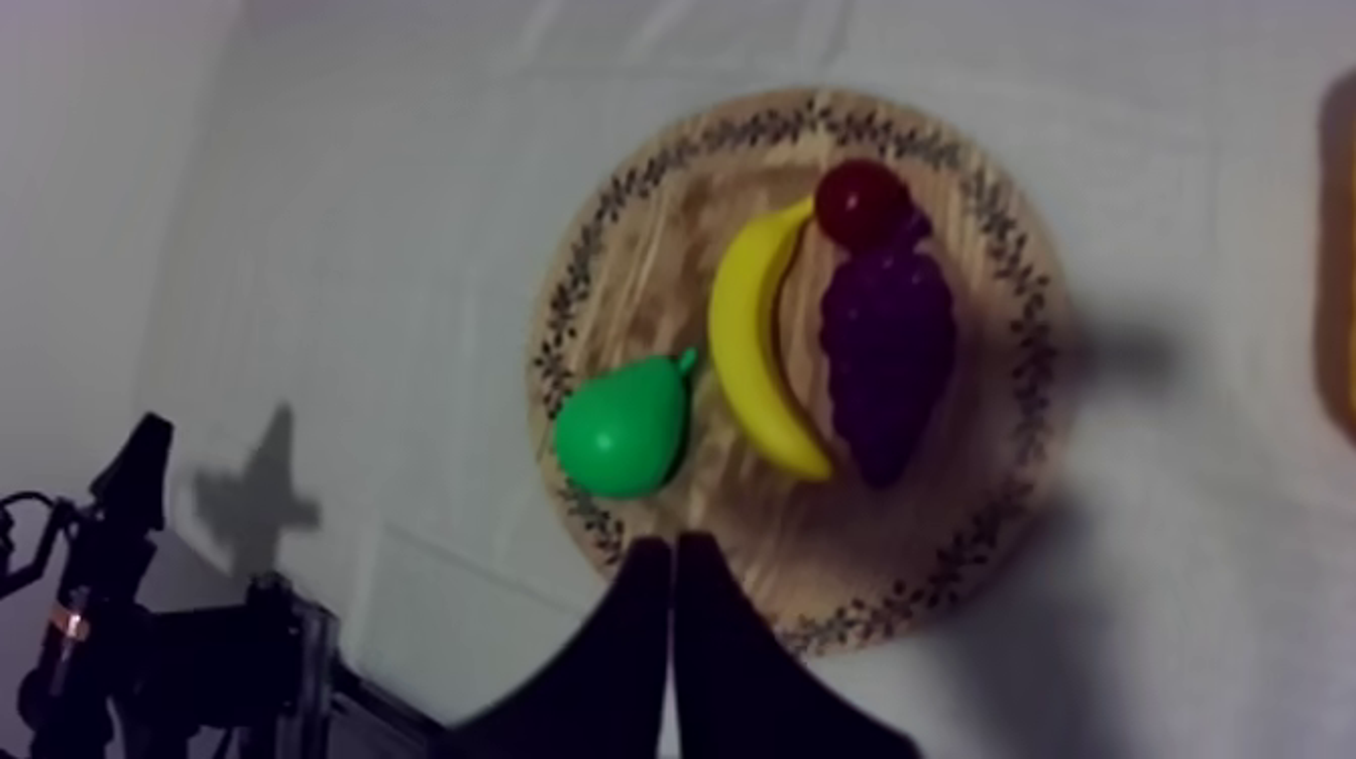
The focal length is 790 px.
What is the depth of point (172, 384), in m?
0.68
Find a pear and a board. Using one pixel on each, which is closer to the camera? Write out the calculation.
Pear: pixel (624, 428), depth ~ 39.2 cm
Board: pixel (646, 263), depth ~ 45.7 cm
Depths: 39.2 < 45.7
Closer: pear
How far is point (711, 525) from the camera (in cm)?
42.3
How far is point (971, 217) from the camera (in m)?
0.38
